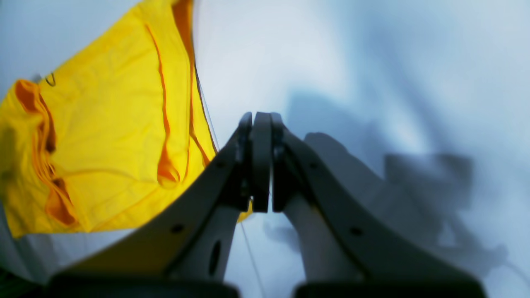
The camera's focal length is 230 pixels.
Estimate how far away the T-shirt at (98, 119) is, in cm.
25.9
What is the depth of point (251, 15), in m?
0.171
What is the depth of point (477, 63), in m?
0.127
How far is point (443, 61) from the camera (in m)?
0.132
